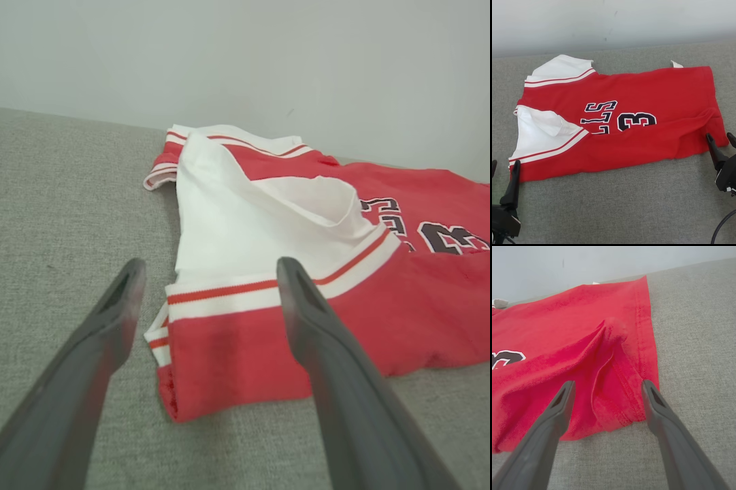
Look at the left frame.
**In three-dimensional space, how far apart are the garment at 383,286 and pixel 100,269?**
14.8 centimeters

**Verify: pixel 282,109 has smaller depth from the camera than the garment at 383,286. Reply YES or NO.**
NO

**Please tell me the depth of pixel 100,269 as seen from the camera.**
15.1 centimeters

